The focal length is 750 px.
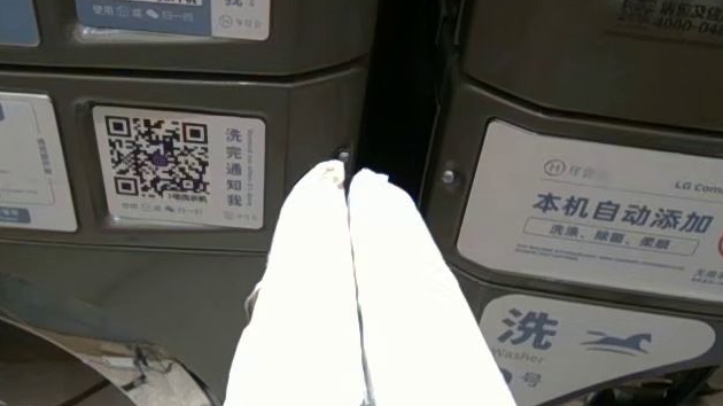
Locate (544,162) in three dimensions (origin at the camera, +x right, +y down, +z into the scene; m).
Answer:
(0.100, -0.023, 0.436)

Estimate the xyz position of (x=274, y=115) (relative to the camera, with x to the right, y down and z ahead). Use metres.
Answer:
(-0.050, -0.050, 0.428)

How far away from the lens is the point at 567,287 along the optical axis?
1.631 ft

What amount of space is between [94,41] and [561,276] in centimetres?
31.4

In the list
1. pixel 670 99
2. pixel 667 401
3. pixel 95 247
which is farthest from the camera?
pixel 667 401

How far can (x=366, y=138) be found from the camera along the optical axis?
49.1 centimetres

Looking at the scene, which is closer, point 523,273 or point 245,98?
point 245,98

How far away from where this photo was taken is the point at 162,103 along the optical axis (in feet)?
1.365

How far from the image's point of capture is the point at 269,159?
44.9 cm

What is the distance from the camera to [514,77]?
411mm

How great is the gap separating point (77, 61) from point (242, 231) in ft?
0.497

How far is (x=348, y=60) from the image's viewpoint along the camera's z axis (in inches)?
16.68

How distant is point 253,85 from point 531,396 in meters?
0.323

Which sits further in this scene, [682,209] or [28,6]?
[682,209]

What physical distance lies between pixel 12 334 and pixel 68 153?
227mm

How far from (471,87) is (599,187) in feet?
0.305

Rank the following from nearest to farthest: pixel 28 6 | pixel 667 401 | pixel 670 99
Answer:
pixel 28 6 → pixel 670 99 → pixel 667 401

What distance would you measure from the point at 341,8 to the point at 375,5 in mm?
23

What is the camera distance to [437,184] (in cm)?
48.2

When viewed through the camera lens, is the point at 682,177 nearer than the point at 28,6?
No

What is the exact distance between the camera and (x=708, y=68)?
1.275ft

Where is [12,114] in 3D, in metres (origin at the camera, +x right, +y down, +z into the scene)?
(-0.199, -0.051, 0.411)

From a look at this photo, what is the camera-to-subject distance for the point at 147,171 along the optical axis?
0.452 m
